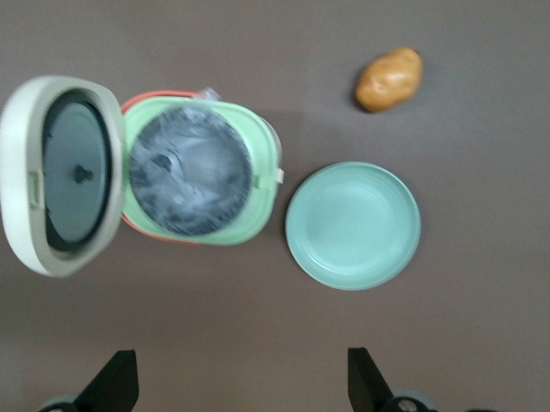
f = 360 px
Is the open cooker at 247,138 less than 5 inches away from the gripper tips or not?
No

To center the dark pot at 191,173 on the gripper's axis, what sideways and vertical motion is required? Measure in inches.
Left by 2.9 inches, up by 3.0 inches

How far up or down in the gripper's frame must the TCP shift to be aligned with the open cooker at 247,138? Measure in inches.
Up by 4.4 inches

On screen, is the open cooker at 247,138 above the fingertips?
Yes

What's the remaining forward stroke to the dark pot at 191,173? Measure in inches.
9.3 inches

